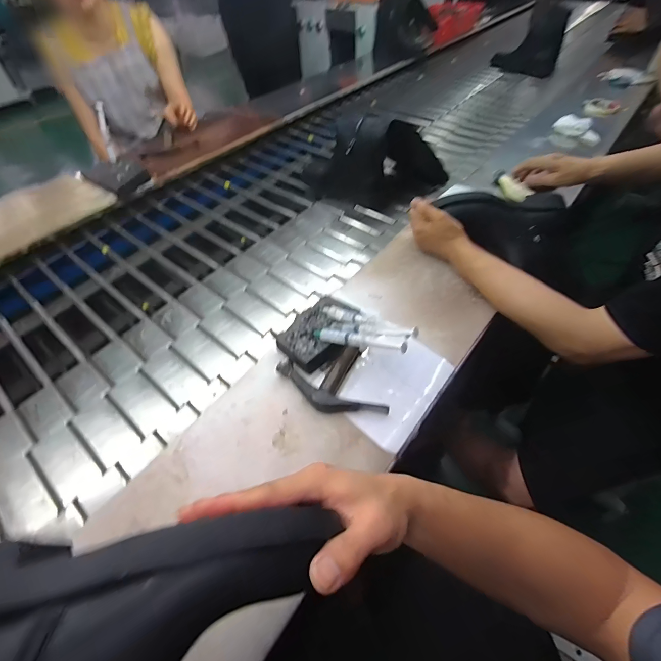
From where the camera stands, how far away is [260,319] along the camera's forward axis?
68.5 centimetres

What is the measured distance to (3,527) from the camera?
0.469 meters

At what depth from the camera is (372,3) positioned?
1703mm

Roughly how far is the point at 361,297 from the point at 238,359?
24.7 cm

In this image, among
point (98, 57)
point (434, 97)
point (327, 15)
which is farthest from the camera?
point (327, 15)

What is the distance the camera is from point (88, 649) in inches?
7.32

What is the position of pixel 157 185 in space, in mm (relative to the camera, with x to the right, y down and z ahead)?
(-502, -423, 1006)

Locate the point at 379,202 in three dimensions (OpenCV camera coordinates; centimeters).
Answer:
(12.6, -33.1, 89.7)

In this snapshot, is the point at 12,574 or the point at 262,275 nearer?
the point at 12,574

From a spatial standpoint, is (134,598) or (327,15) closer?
(134,598)

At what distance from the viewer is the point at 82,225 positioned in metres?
0.919

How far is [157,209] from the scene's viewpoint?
0.999m

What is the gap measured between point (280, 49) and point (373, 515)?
2.468 metres

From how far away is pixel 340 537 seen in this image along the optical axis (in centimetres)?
23.0

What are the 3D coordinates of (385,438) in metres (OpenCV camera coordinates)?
(0.074, 0.145, 0.464)

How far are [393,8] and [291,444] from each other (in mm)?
2002

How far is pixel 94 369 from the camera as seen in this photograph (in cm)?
62.7

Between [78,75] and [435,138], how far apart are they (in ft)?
4.064

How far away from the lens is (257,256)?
0.795 metres

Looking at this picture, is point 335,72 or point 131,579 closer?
point 131,579

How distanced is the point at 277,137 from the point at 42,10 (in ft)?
2.589

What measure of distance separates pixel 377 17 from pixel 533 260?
5.622ft

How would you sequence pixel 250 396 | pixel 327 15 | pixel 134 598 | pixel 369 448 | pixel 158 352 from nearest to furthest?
1. pixel 134 598
2. pixel 369 448
3. pixel 250 396
4. pixel 158 352
5. pixel 327 15
